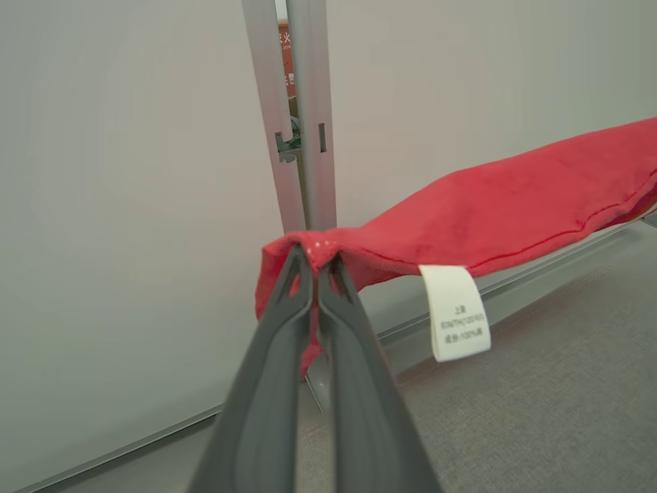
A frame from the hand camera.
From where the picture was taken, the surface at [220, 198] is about 363 mm away.
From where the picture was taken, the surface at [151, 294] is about 388 mm away.
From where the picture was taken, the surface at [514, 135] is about 512 mm away.
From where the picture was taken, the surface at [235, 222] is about 387 mm away.
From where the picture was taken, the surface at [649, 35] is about 526 mm away.
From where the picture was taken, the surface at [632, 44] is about 520 mm away.
